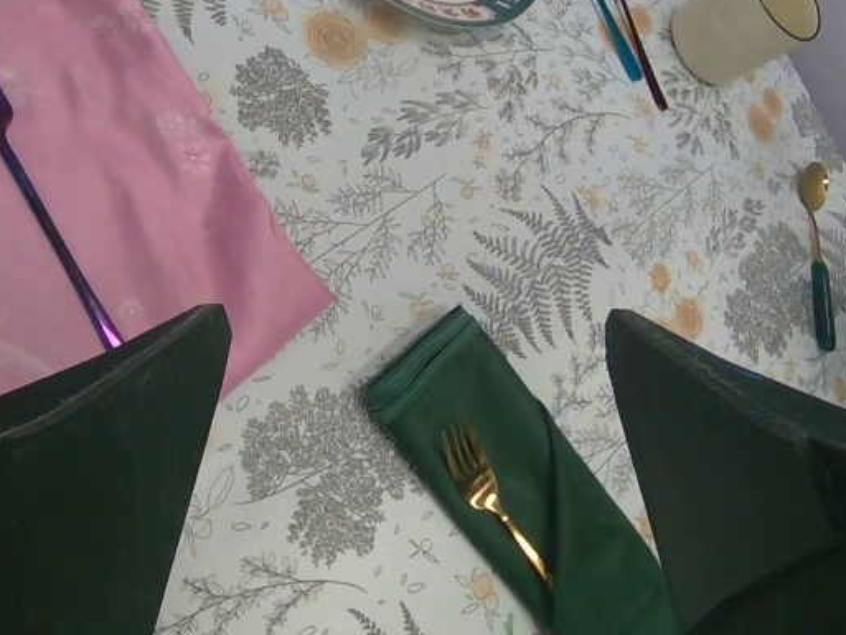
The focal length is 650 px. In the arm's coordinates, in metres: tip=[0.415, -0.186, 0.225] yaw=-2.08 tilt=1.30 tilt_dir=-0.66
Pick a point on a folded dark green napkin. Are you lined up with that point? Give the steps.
Folded dark green napkin: at (566, 495)
Going straight down, the gripper lands at: (223, 415)
Gap right in the image ≈ 0.188 m
Gap up in the image ≈ -0.034 m
Image right, in the arm's axes = (cos(yaw), sin(yaw)) = (cos(-2.08), sin(-2.08)) = (-0.487, -0.873)
Image up, in the arm's axes = (-sin(yaw), cos(yaw)) = (0.873, -0.487)
Move = gap right × image right + gap up × image up = 0.188 × (-0.487, -0.873) + (-0.034) × (0.873, -0.487) = (-0.121, -0.148) m
Target = tip + move = (0.415, -0.186) + (-0.121, -0.148) = (0.294, -0.334) m
Length of the move = √((-0.121)² + (-0.148)²) = 0.191 m
Lined up (within 0.02 m)? 0.191 ≥ 0.02, so no
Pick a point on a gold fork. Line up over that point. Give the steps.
Gold fork: at (492, 503)
Going straight down, the gripper lands at: (223, 415)
Gap right in the image ≈ 0.147 m
Gap up in the image ≈ -0.038 m
Image right, in the arm's axes = (cos(yaw), sin(yaw)) = (cos(-2.08), sin(-2.08)) = (-0.487, -0.873)
Image up, in the arm's axes = (-sin(yaw), cos(yaw)) = (0.873, -0.487)
Move = gap right × image right + gap up × image up = 0.147 × (-0.487, -0.873) + (-0.038) × (0.873, -0.487) = (-0.105, -0.110) m
Target = tip + move = (0.415, -0.186) + (-0.105, -0.110) = (0.310, -0.296) m
Length of the move = √((-0.105)² + (-0.110)²) = 0.152 m
Lined up before moving (within 0.02 m)? 0.152 ≥ 0.02, so no
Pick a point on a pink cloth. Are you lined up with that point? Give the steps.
Pink cloth: at (154, 174)
Going straight down, the gripper lands at: (223, 415)
Gap right in the image ≈ -0.050 m
Gap up in the image ≈ 0.112 m
Image right, in the arm's axes = (cos(yaw), sin(yaw)) = (cos(-2.08), sin(-2.08)) = (-0.487, -0.873)
Image up, in the arm's axes = (-sin(yaw), cos(yaw)) = (0.873, -0.487)
Move = gap right × image right + gap up × image up = -0.050 × (-0.487, -0.873) + 0.112 × (0.873, -0.487) = (0.122, -0.011) m
Target = tip + move = (0.415, -0.186) + (0.122, -0.011) = (0.537, -0.197) m
Length of the move = √(0.122² + (-0.011)²) = 0.122 m
Lined up (within 0.02 m)? 0.122 ≥ 0.02, so no
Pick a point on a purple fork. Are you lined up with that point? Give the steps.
Purple fork: at (9, 165)
Going straight down, the gripper lands at: (223, 415)
Gap right in the image ≈ -0.112 m
Gap up in the image ≈ 0.104 m
Image right, in the arm's axes = (cos(yaw), sin(yaw)) = (cos(-2.08), sin(-2.08)) = (-0.487, -0.873)
Image up, in the arm's axes = (-sin(yaw), cos(yaw)) = (0.873, -0.487)
Move = gap right × image right + gap up × image up = -0.112 × (-0.487, -0.873) + 0.104 × (0.873, -0.487) = (0.145, 0.047) m
Target = tip + move = (0.415, -0.186) + (0.145, 0.047) = (0.560, -0.139) m
Length of the move = √(0.145² + 0.047²) = 0.152 m
Lined up (within 0.02 m)? 0.152 ≥ 0.02, so no
